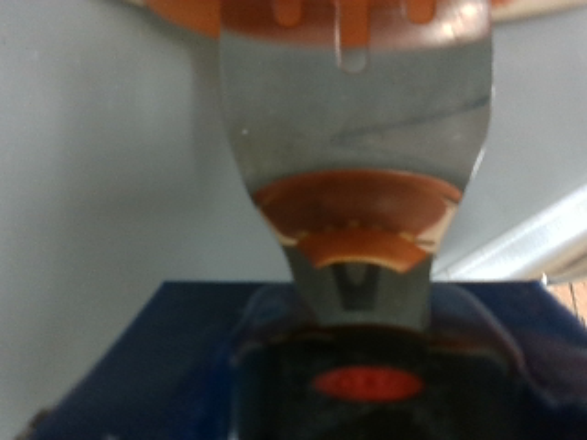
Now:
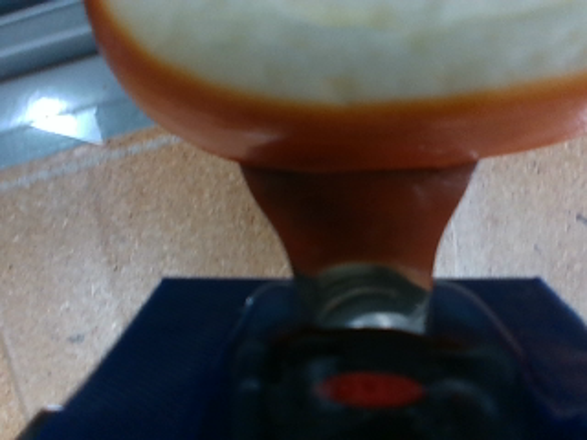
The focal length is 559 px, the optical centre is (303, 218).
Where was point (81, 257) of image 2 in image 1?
out of view
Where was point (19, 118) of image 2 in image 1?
out of view
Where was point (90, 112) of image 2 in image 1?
out of view
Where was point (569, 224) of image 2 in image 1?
out of view
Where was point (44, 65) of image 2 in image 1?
out of view
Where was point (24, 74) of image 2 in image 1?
out of view
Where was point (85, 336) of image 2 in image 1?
out of view
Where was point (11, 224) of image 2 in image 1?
out of view
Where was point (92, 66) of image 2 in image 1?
out of view
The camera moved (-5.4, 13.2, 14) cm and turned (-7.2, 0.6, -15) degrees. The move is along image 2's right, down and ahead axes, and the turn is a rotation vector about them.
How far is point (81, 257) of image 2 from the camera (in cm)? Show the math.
In image 1: out of view, so can't triangulate
Depth ≈ 23.6 cm
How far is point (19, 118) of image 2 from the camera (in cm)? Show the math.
In image 1: out of view, so can't triangulate
Depth ≈ 16.8 cm
